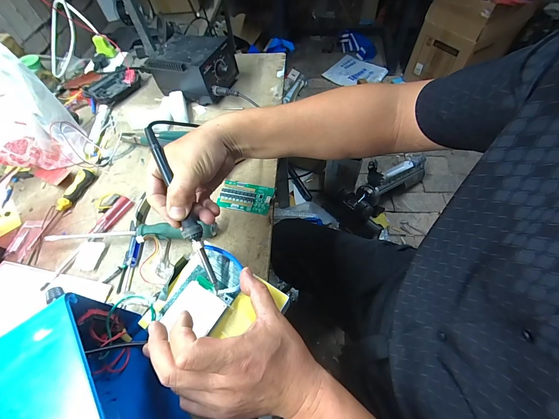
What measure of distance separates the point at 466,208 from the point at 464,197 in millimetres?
12

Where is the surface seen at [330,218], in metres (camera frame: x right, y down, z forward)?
(0.206, 0.039, 1.108)

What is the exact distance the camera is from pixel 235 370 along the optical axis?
0.764ft

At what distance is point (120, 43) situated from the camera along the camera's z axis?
3.243 ft

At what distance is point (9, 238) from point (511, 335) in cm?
68.0

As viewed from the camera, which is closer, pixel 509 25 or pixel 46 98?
pixel 46 98

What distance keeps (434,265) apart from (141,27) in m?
0.781

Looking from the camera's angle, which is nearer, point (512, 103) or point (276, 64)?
point (512, 103)

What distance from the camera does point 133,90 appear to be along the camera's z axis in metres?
0.619

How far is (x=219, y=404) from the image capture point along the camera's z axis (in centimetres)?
24.0

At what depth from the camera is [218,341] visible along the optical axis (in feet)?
0.774

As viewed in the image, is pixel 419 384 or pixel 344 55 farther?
pixel 344 55

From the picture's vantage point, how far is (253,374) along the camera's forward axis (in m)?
0.238

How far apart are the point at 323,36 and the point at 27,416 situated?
2256mm

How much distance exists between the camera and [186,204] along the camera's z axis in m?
0.297

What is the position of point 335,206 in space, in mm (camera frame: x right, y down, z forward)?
(242, -13, 1181)

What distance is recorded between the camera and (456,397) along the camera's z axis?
0.888ft

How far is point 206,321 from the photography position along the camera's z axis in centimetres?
29.3

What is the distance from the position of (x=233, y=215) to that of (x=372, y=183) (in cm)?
81.2

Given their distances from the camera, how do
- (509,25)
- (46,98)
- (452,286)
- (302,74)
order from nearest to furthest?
1. (452,286)
2. (46,98)
3. (509,25)
4. (302,74)

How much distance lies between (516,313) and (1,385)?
1.382 ft

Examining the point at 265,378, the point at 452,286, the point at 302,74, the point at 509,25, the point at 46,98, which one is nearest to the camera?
the point at 265,378

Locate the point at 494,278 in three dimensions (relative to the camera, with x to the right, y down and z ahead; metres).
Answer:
(0.199, 0.064, 0.252)
